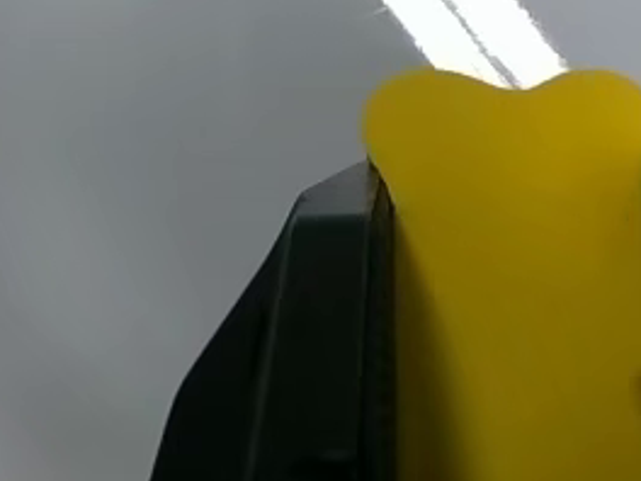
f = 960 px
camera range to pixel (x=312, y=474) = 6.5 centimetres
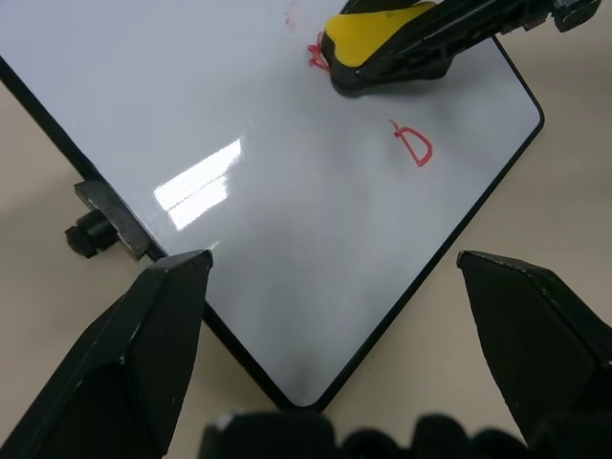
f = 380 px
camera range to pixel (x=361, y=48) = 16.5 centimetres
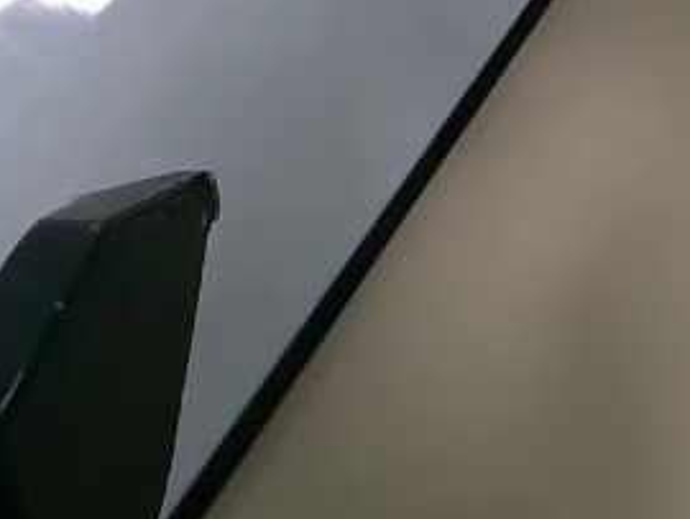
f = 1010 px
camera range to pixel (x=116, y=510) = 8.0 centimetres
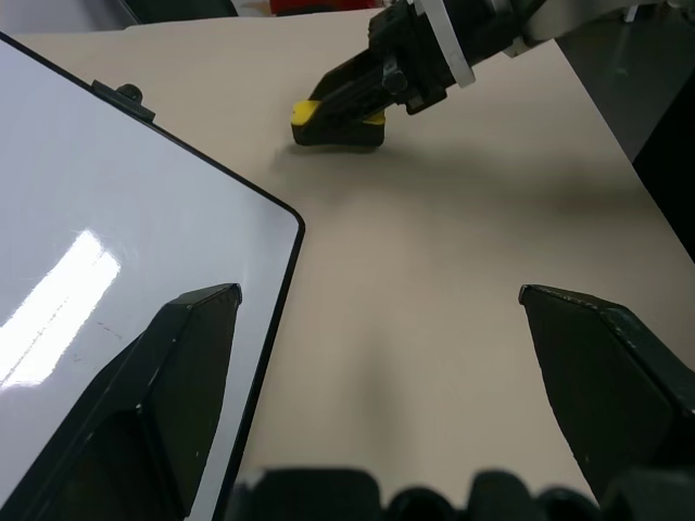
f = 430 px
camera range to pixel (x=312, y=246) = 25.8 centimetres
